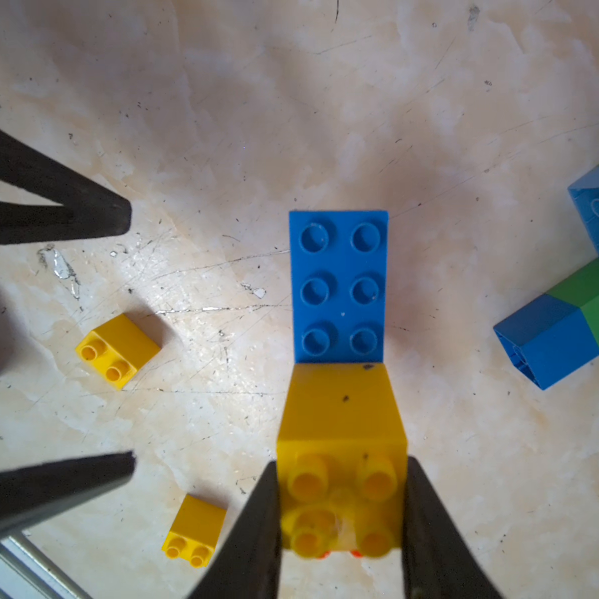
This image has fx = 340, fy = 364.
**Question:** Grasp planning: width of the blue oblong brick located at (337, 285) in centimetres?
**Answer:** A gripper closing on the blue oblong brick located at (337, 285) needs an opening of about 3.1 centimetres.

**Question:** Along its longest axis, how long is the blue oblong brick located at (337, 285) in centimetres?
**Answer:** The maximum extent of the blue oblong brick located at (337, 285) is roughly 4.7 centimetres.

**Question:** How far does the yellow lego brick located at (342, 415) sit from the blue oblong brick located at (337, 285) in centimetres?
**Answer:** Measured point to point, the blue oblong brick located at (337, 285) and the yellow lego brick located at (342, 415) are 3.9 centimetres apart.

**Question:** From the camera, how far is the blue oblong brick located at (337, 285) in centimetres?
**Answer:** The image puts the blue oblong brick located at (337, 285) at a depth of 11.0 centimetres.

